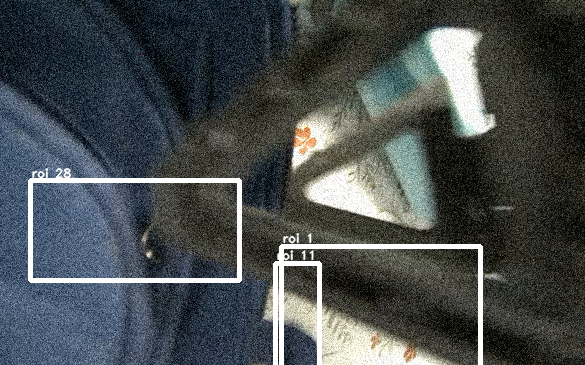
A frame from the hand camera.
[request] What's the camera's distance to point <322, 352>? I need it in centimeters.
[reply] Looks like 21.5 cm.
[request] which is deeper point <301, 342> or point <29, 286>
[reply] It's point <301, 342>.
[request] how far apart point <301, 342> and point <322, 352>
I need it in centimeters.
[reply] Roughly 2.1 cm.
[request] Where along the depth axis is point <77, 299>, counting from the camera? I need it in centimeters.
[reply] I'd say 10.0 cm.
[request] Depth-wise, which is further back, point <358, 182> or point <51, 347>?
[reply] I'd go with point <358, 182>.
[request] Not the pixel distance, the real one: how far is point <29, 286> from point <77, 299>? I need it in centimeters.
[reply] 1.3 cm
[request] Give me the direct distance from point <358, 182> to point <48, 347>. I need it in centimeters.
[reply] It's about 17.4 cm.
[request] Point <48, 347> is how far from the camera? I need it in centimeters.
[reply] Roughly 9.7 cm from the viewpoint.
